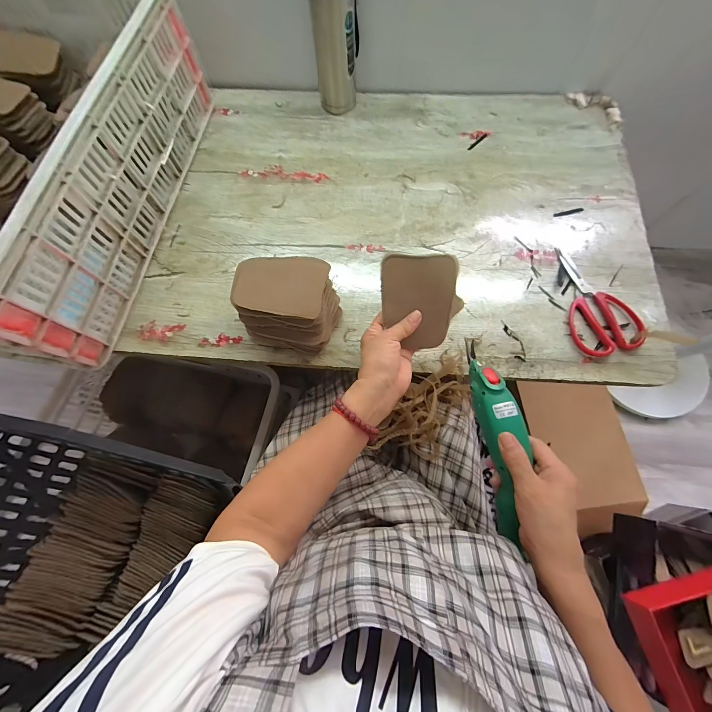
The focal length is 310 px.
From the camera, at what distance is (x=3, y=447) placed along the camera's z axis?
1.883ft

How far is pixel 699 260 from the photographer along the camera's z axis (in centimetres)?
109.6

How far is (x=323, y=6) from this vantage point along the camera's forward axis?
502 mm

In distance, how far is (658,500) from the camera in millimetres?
882

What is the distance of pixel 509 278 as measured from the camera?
520 millimetres

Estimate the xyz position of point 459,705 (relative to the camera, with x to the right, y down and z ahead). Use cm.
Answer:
(5.6, 18.8, 16.8)

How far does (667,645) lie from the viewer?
53.7 cm

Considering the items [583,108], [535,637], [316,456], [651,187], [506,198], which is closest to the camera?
[535,637]

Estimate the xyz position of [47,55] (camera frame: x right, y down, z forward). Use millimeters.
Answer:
(-608, -591, 612)

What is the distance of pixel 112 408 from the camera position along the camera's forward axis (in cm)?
73.3

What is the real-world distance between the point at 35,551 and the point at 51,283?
1.471 ft

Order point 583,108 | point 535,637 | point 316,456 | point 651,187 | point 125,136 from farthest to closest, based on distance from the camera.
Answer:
point 651,187
point 583,108
point 125,136
point 316,456
point 535,637

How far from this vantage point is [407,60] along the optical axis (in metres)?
0.65

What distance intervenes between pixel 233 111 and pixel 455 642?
89.4 centimetres

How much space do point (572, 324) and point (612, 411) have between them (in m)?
0.57

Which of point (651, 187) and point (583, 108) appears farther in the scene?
point (651, 187)

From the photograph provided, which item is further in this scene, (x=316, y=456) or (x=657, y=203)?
(x=657, y=203)

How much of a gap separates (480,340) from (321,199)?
14.94 inches

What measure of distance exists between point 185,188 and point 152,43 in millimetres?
200

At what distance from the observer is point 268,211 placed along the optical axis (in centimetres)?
57.1

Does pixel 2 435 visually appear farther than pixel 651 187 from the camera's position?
No

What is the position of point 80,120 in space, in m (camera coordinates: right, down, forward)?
(-0.344, -0.294, 0.388)

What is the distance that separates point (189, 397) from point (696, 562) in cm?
123.2
